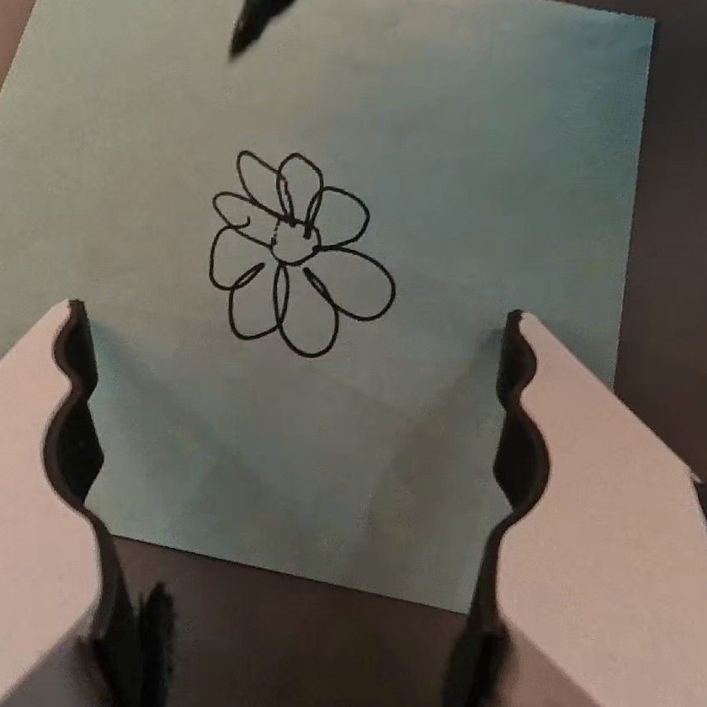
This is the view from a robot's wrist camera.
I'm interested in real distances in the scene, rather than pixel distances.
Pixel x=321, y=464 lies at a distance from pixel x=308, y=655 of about 38 mm.
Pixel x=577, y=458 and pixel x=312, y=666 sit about 71 mm from each other.
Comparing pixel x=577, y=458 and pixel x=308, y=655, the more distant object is pixel x=308, y=655.
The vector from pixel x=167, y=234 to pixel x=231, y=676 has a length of 97 mm.
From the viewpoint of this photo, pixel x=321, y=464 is 144 mm away.
